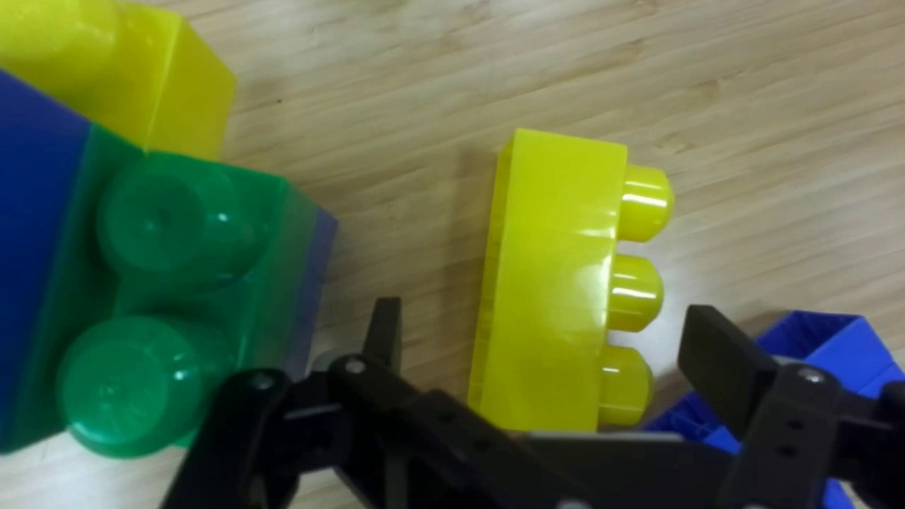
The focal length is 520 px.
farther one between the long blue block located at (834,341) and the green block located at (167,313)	The long blue block.
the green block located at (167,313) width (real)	56 mm.
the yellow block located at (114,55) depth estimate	116 mm.
